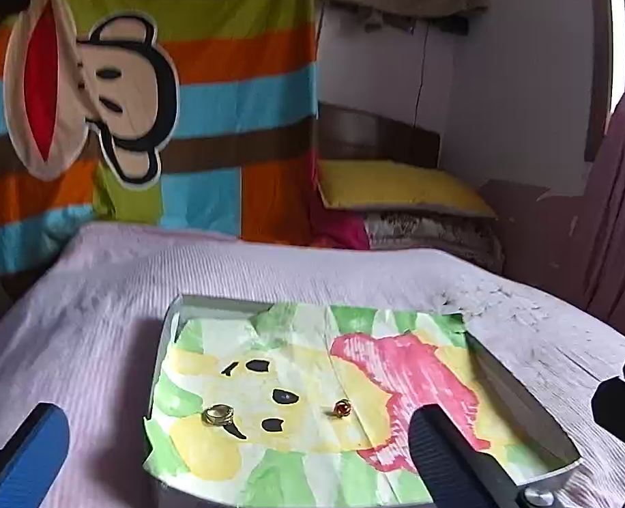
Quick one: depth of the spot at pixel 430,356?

44.9 centimeters

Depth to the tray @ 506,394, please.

40.4 centimeters

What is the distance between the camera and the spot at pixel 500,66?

160.7 centimeters

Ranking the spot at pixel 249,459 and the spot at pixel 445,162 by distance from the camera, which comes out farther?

the spot at pixel 445,162

